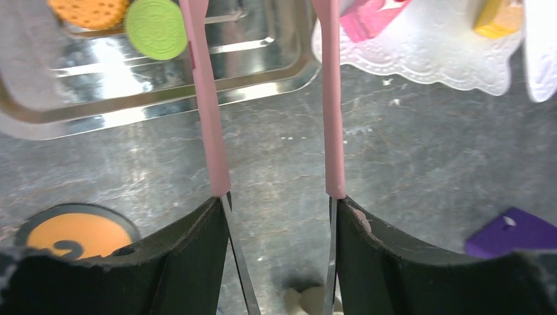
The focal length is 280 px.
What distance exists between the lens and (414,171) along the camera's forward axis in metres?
0.34

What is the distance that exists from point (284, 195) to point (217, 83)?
4.96 inches

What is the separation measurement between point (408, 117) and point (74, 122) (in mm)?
311

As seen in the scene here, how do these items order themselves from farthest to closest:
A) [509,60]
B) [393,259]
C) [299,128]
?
1. [509,60]
2. [299,128]
3. [393,259]

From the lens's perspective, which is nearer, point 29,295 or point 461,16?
point 29,295

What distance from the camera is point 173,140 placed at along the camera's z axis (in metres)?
0.24

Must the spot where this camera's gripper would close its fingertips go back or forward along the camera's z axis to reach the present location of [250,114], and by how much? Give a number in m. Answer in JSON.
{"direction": "forward", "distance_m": 0.107}

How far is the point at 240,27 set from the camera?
0.23 m

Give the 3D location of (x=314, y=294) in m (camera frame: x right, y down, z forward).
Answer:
(0.035, 0.149, 0.309)

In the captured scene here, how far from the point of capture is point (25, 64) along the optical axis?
196 millimetres

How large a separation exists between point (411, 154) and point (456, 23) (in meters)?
0.15

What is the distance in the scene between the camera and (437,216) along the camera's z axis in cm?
37.1

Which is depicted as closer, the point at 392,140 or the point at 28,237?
the point at 28,237

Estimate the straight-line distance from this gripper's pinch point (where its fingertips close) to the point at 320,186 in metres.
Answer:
0.16

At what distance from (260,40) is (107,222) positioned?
0.20m

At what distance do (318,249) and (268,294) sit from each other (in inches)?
2.95

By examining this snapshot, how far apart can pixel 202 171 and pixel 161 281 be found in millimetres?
199

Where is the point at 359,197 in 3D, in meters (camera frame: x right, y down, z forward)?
(0.086, 0.044, 0.321)

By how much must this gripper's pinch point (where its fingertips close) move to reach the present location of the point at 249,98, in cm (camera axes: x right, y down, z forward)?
(-2.7, -6.9, 9.2)

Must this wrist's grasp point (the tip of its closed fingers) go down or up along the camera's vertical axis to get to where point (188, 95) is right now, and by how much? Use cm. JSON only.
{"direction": "up", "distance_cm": 6.9}

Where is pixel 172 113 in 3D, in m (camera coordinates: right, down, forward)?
(-0.088, -0.036, 0.225)

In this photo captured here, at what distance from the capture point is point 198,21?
0.12 m

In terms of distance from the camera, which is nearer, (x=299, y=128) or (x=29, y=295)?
(x=29, y=295)

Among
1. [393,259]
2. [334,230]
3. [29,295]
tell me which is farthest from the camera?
[334,230]

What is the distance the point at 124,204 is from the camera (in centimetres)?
24.2

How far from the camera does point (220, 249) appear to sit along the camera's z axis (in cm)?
12.1

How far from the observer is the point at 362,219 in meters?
0.10
